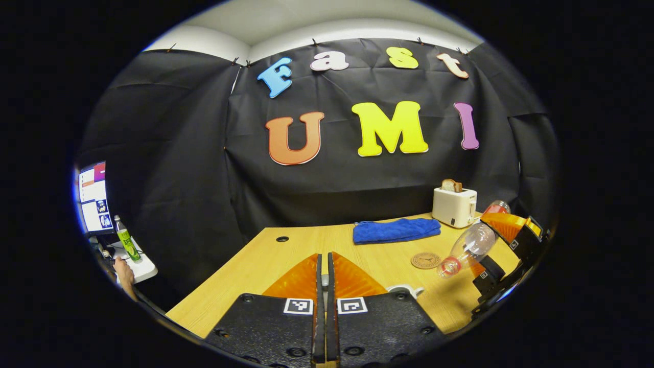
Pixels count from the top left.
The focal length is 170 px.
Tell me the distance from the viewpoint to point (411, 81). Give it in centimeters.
61.2
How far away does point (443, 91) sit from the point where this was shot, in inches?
22.6
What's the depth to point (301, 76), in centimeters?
73.5
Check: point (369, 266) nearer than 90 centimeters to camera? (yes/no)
yes
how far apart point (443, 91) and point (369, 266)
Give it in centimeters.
102.9
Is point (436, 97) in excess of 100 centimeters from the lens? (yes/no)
no
